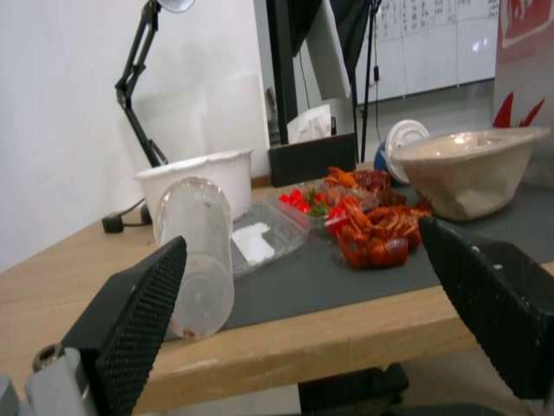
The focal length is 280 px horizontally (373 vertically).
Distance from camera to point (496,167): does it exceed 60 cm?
no
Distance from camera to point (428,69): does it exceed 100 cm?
yes
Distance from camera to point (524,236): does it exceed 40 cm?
no
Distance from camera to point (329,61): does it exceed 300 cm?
no
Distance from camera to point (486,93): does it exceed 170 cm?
yes
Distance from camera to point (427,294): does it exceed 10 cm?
yes
